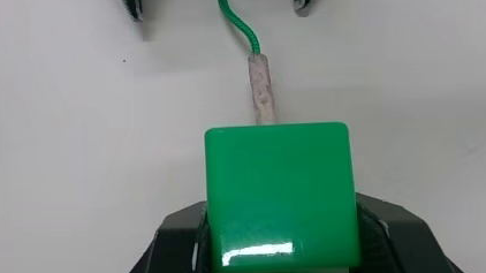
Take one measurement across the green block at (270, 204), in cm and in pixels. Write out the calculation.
Real span ≈ 2.7 cm
Edges: (207, 209), (355, 198)
Apparent span = √((355 - 207)² + (209 - 198)²) = 148 px
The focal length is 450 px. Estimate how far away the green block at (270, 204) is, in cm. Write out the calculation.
Depth = focal length × real span / apparent span = 450 × 2.7 / 148 = 8.2 cm
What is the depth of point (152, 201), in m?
0.109
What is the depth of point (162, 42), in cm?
12.8
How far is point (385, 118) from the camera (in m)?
0.115
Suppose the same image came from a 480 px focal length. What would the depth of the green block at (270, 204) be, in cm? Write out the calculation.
Depth = focal length × real span / apparent span = 480 × 2.7 / 148 = 8.8 cm
